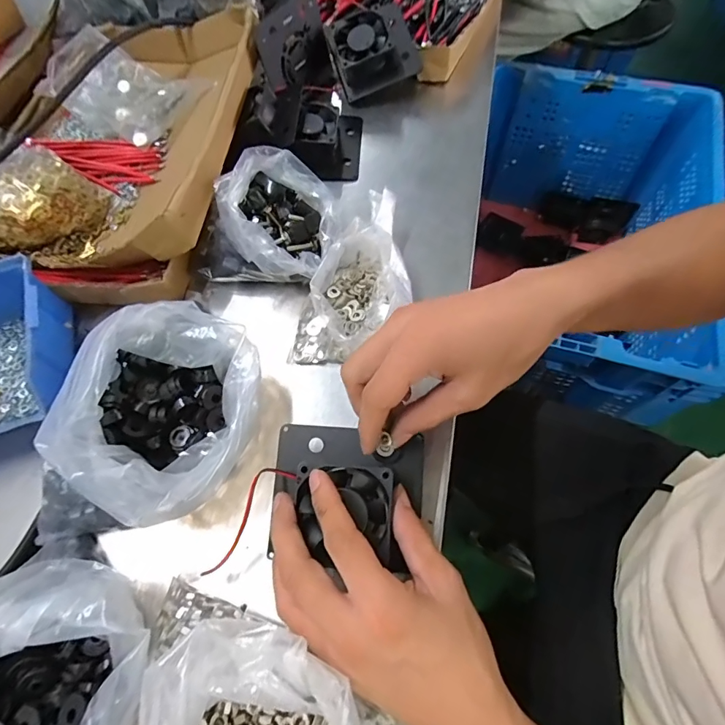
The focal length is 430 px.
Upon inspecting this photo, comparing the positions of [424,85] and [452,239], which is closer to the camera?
[452,239]

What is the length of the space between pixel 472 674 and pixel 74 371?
288 mm

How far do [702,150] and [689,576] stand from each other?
2.351 ft

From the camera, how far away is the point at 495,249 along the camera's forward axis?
98.0 cm

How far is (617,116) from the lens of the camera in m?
0.802

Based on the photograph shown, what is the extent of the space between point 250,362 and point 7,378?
0.222 metres

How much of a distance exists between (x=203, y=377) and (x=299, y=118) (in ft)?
0.964

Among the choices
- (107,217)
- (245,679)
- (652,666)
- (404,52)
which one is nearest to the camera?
(245,679)

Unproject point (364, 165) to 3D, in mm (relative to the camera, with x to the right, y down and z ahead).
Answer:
(2, -208, 456)

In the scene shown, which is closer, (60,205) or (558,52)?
(60,205)

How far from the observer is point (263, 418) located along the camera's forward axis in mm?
346

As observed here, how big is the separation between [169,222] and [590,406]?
2.105 feet

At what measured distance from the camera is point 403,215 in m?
0.421

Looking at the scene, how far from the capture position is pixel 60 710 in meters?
0.240

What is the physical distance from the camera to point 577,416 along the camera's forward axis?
54.4cm

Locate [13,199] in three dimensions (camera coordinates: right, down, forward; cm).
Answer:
(-29.6, -13.8, 36.6)

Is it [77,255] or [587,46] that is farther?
[587,46]

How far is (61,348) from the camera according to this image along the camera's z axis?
13.82 inches

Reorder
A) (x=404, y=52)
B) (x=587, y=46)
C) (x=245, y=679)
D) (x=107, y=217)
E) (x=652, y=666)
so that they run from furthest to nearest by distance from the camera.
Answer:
(x=587, y=46) > (x=404, y=52) > (x=107, y=217) > (x=652, y=666) > (x=245, y=679)

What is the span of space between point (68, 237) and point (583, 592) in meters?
0.611

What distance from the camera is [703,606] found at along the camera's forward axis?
320 millimetres

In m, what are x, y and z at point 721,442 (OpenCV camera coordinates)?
(0.944, 0.210, 1.134)

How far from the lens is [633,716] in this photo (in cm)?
38.5
